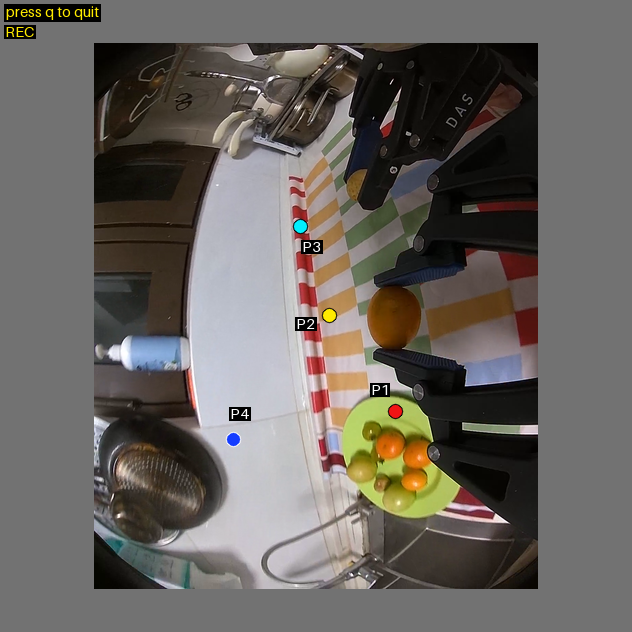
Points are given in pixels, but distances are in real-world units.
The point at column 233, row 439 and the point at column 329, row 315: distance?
They're about 28.5 cm apart.
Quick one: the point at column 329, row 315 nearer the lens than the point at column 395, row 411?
no
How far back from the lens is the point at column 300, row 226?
Maybe 44.8 cm.
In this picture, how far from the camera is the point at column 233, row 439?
Roughly 28.7 cm from the viewpoint.
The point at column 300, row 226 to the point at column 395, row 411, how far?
It comes to 41.8 cm.
